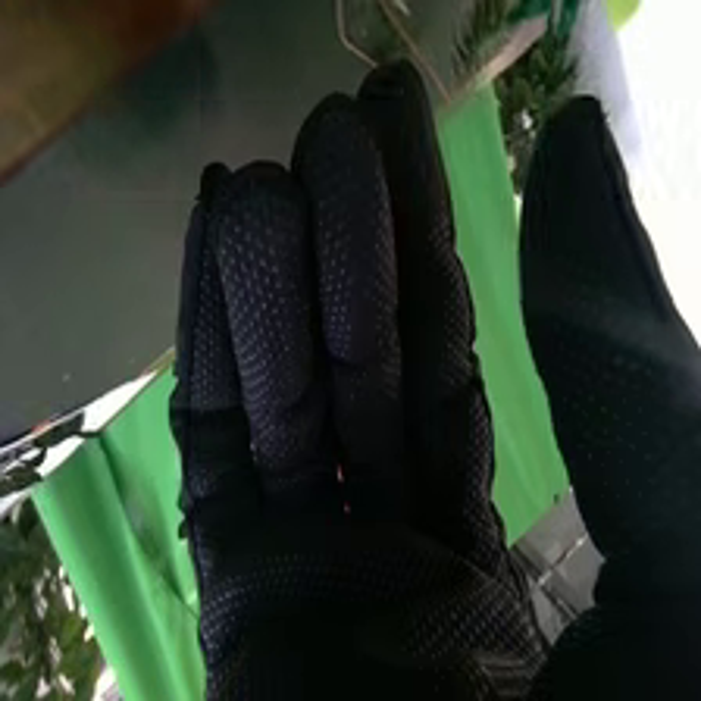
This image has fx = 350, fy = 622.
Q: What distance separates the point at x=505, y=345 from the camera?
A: Around 59.9 inches.
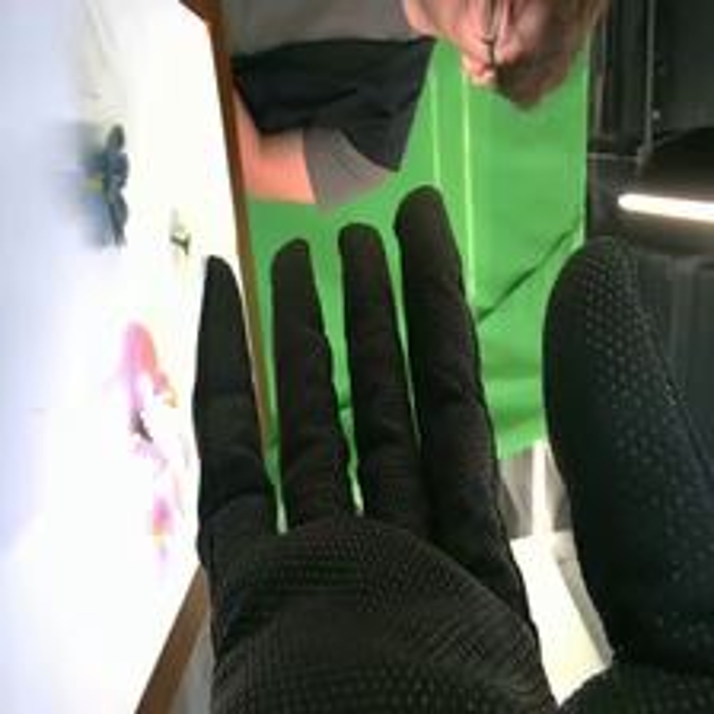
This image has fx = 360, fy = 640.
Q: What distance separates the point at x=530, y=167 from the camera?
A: Around 54.9 inches.
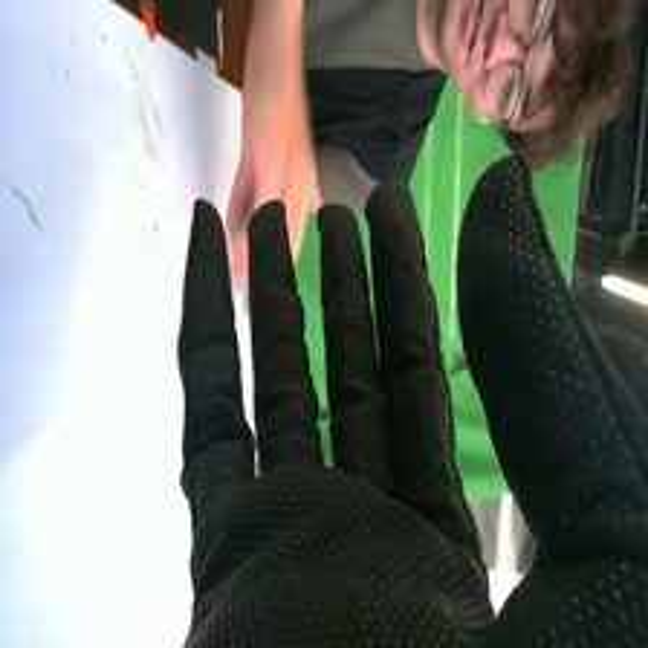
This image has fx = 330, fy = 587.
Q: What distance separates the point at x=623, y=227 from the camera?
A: Around 86.4 inches.
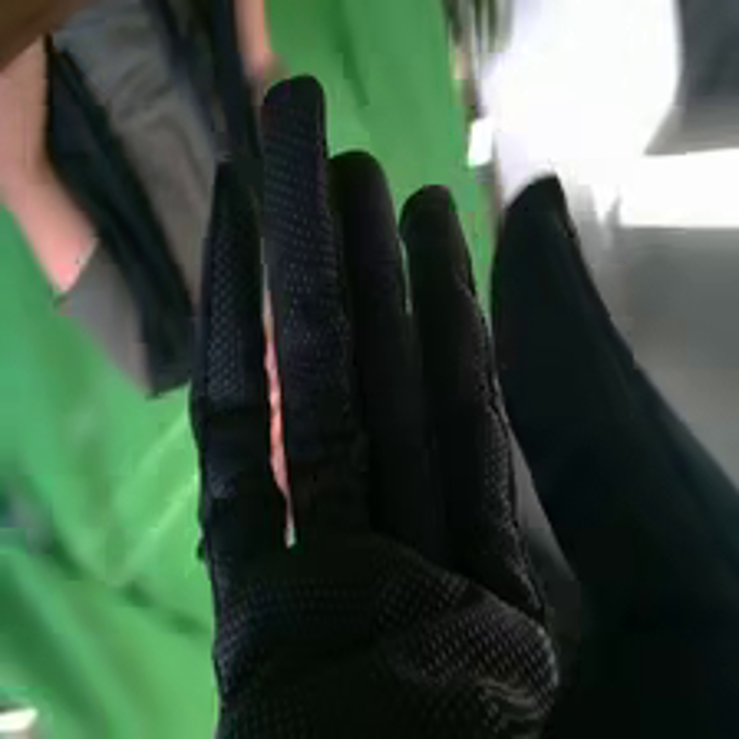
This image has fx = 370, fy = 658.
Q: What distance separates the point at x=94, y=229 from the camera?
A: Around 25.5 inches.
